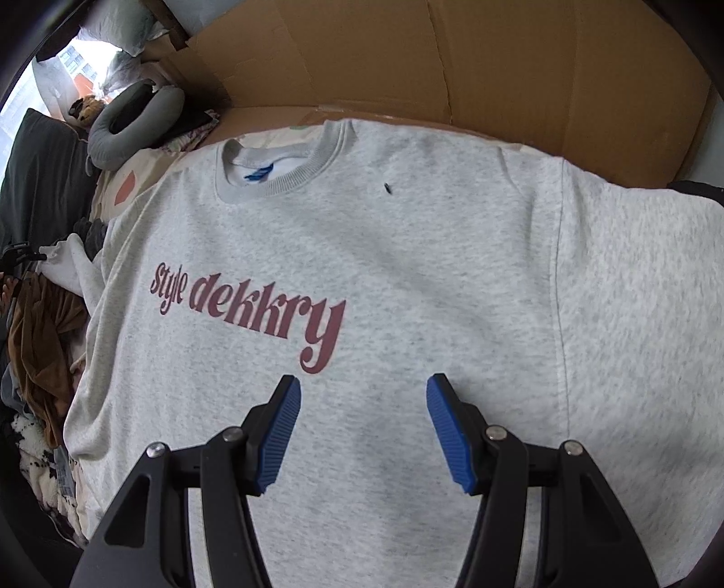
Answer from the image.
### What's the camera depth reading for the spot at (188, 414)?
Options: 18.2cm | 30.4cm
18.2cm

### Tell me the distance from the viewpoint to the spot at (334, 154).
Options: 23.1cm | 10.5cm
23.1cm

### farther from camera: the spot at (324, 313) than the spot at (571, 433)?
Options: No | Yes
Yes

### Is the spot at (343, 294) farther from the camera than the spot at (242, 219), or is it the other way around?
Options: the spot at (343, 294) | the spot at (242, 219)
the spot at (242, 219)

